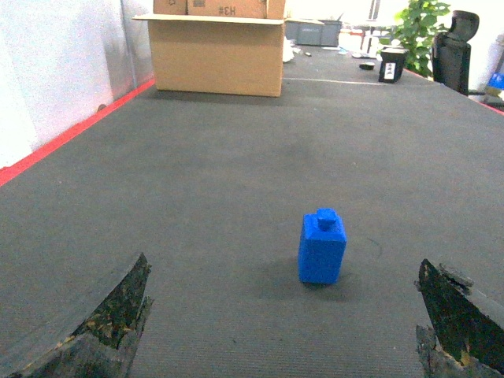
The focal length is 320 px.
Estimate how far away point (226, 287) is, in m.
0.379
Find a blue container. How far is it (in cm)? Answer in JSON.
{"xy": [323, 243], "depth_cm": 35.3}
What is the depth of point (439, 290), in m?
0.089
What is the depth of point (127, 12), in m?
1.114
